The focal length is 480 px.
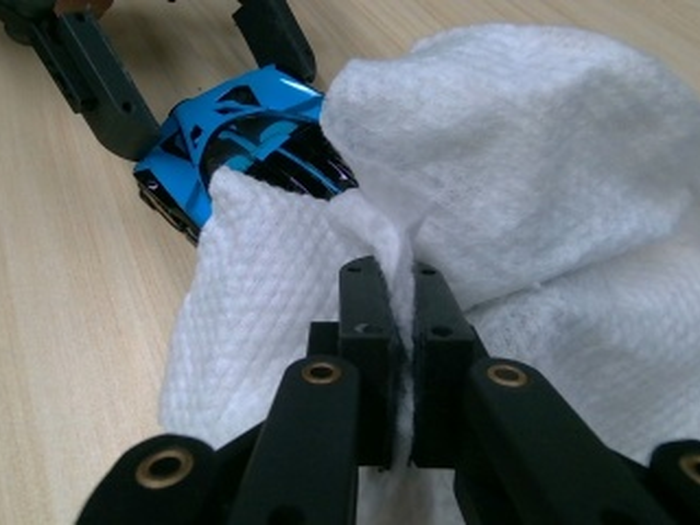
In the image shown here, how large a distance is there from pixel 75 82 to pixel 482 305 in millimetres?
133

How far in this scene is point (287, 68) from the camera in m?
0.190

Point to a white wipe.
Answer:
(554,165)

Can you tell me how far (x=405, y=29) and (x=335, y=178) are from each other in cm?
11.2

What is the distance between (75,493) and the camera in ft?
0.399

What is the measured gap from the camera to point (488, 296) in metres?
0.124

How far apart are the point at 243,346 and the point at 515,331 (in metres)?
0.066

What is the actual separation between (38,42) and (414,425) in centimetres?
14.7

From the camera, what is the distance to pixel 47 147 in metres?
0.194

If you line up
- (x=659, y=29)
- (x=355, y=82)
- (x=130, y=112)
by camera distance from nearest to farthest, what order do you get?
(x=355, y=82) → (x=130, y=112) → (x=659, y=29)

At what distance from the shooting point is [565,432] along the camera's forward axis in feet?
0.186

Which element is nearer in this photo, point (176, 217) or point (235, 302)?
point (235, 302)

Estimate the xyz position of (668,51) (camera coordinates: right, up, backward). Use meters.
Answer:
(0.142, 0.095, -0.215)

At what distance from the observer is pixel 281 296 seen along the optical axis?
11.8 centimetres

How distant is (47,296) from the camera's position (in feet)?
0.507

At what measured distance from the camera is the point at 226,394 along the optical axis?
0.105m

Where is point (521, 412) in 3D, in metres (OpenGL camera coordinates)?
(0.022, -0.019, -0.061)

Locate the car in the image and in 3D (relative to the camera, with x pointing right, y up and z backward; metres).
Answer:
(237, 125), at (-0.039, 0.048, -0.165)

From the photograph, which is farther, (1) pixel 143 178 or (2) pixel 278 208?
(1) pixel 143 178
